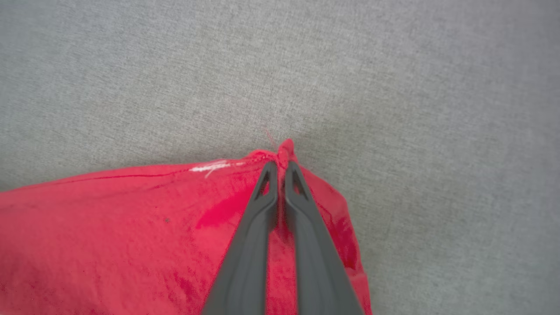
Is it more than 11 centimeters from the camera to the spot at pixel x=439, y=87?
yes
Camera distance of the spot at pixel x=177, y=134? Report lengths in centimetres. A rough figure will do. Leave out the unit.
15
distance the spot at pixel x=159, y=20 and the spot at pixel x=290, y=135
Report lengths in centimetres. A rough figure will do. Leave out the unit.
14
Could you tell me how far apart the spot at pixel x=426, y=106 and the spot at pixel x=365, y=202 really are? Report lengths in centimetres. A rough figure will do. Leave out the unit.
8
Compute the norm of the vector from the spot at pixel x=138, y=161 to the spot at pixel x=439, y=87. Report lengths in centimetres. A rough figure will do. Leave out the unit.
22
